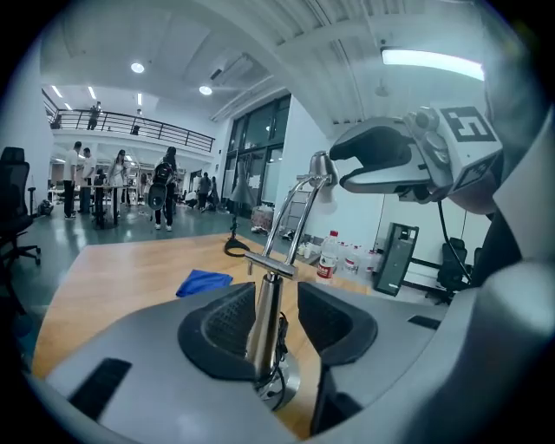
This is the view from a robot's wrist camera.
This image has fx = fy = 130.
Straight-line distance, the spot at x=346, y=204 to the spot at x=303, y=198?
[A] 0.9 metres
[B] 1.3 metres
[A]

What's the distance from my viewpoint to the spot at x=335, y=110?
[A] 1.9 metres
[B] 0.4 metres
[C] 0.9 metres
[A]

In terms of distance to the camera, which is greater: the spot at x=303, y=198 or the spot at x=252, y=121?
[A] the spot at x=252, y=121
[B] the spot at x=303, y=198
[A]

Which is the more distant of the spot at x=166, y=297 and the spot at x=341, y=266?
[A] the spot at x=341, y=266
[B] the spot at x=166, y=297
[A]

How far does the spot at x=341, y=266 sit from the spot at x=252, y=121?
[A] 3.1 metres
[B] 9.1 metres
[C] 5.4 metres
[C]

